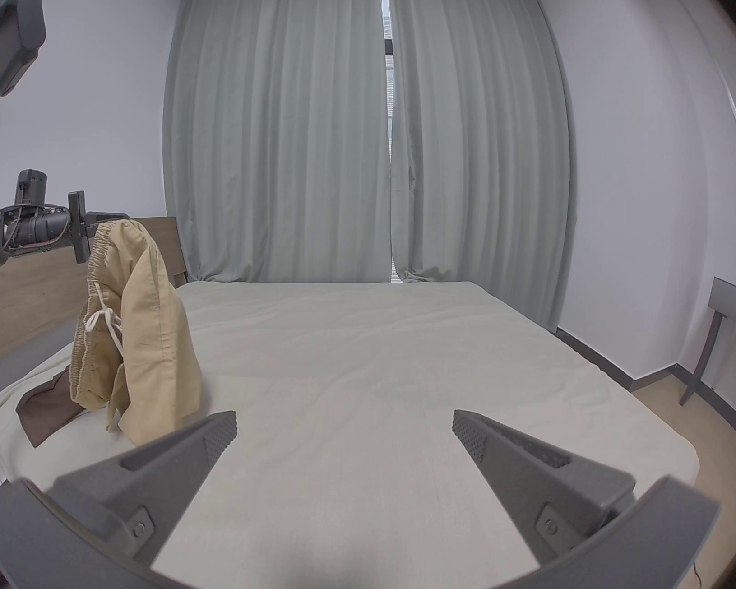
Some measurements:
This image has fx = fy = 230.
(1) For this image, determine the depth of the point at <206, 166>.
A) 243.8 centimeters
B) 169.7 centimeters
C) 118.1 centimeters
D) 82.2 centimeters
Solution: C)
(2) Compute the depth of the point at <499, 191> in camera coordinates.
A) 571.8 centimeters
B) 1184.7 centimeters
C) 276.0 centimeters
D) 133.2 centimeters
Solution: D)
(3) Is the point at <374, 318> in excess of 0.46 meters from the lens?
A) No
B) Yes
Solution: B)
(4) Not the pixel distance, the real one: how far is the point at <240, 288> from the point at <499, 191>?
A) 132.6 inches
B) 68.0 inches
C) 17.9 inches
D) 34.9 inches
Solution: B)
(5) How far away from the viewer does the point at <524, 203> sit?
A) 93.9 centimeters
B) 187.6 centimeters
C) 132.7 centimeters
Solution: C)
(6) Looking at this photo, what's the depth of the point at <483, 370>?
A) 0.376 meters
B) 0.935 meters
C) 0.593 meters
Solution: C)
